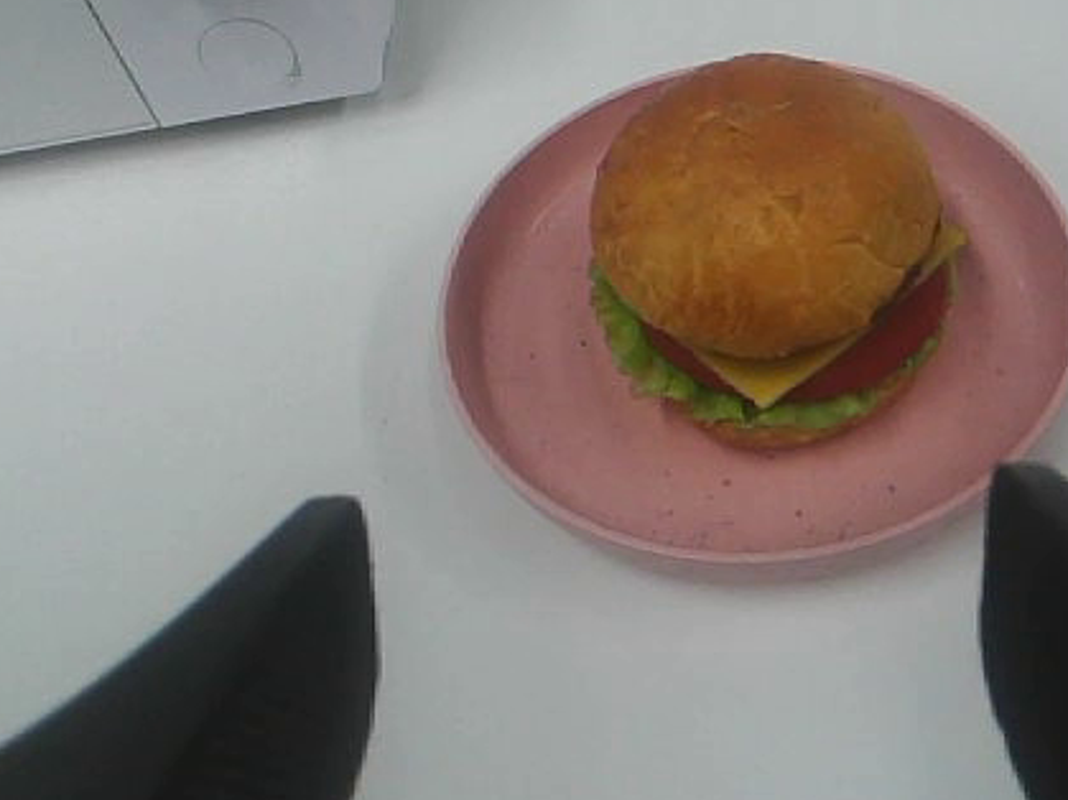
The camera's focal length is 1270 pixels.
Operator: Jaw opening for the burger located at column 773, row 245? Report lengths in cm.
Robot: I'd put it at 11 cm.
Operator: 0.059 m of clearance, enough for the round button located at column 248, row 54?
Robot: yes
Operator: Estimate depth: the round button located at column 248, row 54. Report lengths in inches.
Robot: That's 19 in.
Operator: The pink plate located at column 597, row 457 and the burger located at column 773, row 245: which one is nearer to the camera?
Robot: Closer: the burger
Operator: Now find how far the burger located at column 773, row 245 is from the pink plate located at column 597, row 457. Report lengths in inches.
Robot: Best guess: 4 in.
